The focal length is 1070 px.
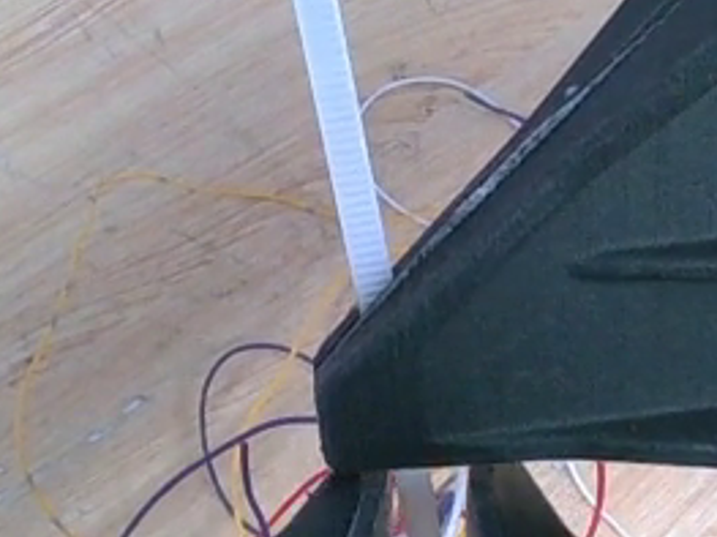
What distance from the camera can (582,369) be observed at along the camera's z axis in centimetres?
12.1

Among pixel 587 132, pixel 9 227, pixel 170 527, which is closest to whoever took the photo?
pixel 587 132

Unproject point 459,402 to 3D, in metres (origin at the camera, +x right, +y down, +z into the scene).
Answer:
(0.012, 0.016, 0.123)

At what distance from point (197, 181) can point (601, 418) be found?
324mm

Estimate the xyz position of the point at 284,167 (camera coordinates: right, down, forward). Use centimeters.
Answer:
(-2.9, -4.0, 43.5)

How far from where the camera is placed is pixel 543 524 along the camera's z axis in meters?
0.106

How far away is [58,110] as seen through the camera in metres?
0.445

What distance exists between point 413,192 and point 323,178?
0.036 metres

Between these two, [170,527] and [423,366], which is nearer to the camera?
[423,366]

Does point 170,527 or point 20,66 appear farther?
point 20,66

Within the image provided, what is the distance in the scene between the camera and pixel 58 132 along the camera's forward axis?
0.440m

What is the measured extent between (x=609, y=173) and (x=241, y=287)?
1.007 ft

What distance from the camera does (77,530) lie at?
1.200 feet

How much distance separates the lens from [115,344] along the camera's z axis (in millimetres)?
398

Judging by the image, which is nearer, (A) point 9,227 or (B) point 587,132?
(B) point 587,132

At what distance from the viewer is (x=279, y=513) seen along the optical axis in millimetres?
370

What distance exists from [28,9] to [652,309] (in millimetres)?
405

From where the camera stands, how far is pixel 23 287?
1.339 feet

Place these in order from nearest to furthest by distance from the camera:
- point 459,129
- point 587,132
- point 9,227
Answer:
point 587,132 < point 9,227 < point 459,129

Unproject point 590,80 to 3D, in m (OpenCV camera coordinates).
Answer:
(0.026, -0.021, 0.118)

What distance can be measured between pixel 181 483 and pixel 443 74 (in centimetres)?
20.3

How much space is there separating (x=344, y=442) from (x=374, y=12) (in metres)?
0.371

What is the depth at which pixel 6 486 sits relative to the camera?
0.372 m
